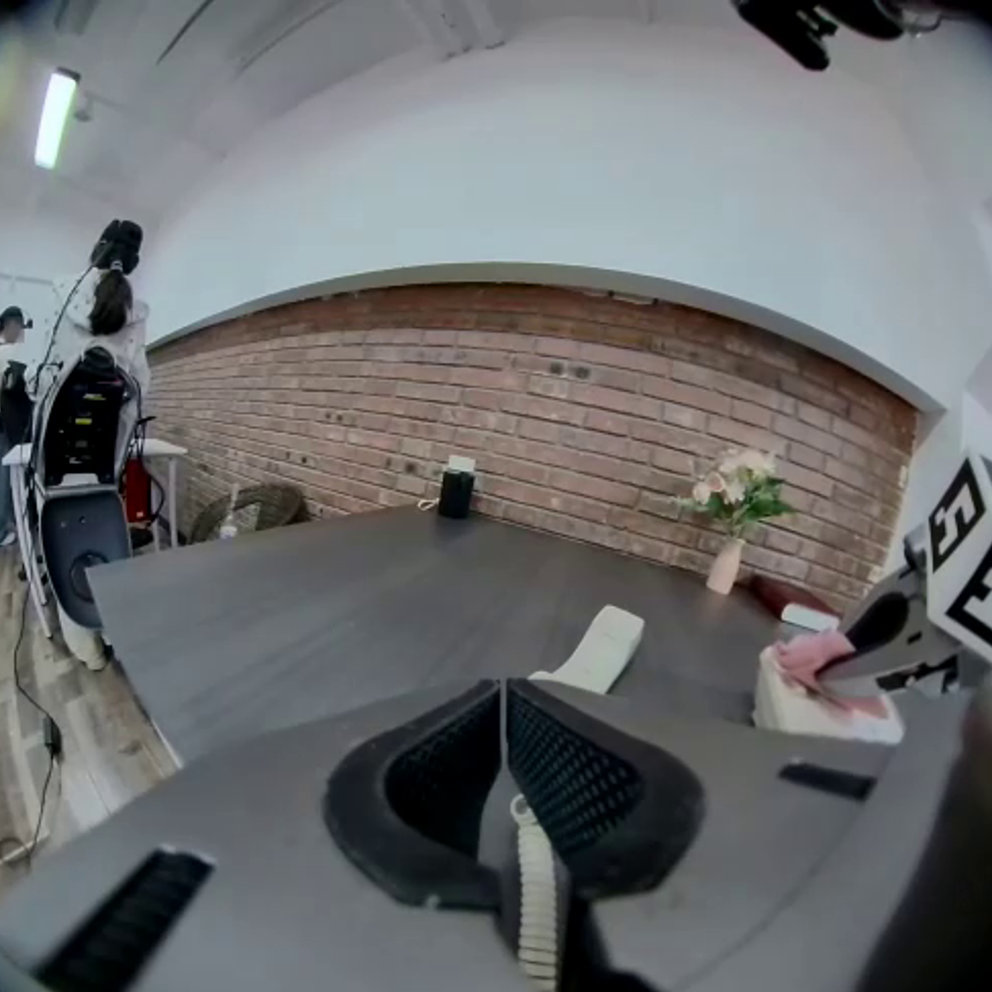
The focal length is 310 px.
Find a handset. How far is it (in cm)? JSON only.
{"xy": [607, 641], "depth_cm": 28.0}
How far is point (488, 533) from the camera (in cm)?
72.2
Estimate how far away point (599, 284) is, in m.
0.642
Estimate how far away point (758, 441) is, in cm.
64.8
